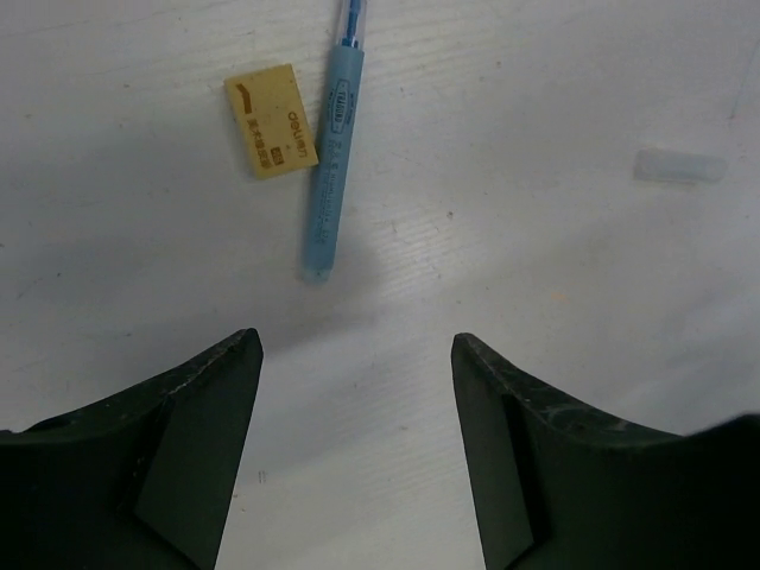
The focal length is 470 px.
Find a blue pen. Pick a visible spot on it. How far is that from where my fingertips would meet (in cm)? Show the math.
Where the fingertips would meet: pixel (354, 341), depth ~ 14.9 cm
Blue pen: pixel (347, 56), depth ~ 15.3 cm
Forward = object depth - fingertip depth = 15.3 - 14.9 = 0.4 cm
Right of the fingertips ~ -0.2 cm
Down from the fingertips ~ -9.4 cm
Straight-line distance = sqrt(forward**2 + right**2 + down**2) = sqrt(0.4**2 + (-0.2)**2 + (-9.4)**2) = 9.4 cm
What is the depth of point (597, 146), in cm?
19.7
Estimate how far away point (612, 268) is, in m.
0.219
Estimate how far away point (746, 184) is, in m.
0.225
